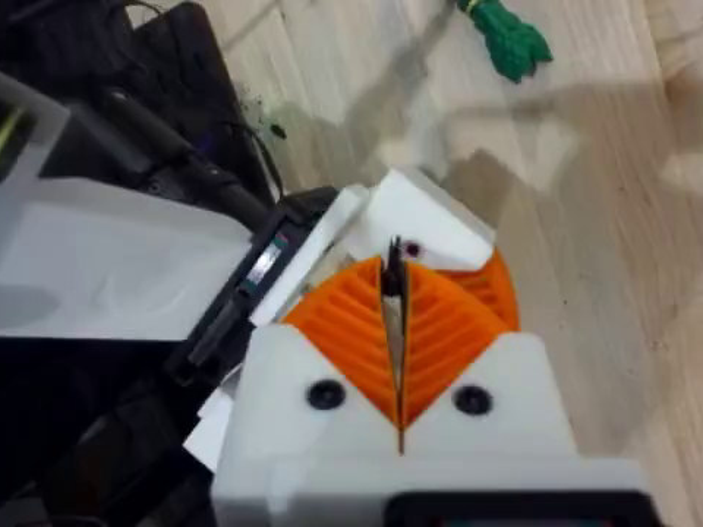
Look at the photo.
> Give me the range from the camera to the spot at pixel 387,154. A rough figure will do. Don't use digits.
Thirty-nine centimetres
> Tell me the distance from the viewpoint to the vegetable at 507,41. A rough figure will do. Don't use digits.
Thirty-one centimetres
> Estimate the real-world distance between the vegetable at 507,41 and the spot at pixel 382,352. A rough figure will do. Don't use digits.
Twenty-four centimetres
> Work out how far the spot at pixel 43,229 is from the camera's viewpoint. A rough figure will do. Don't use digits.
Sixteen centimetres
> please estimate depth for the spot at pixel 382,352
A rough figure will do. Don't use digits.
Sixteen centimetres
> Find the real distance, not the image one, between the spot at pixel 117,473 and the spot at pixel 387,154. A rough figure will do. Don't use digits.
One hundred eighty-two centimetres
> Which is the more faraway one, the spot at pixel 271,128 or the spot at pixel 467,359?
The spot at pixel 271,128
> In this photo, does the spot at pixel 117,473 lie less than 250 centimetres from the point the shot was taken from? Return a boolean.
True
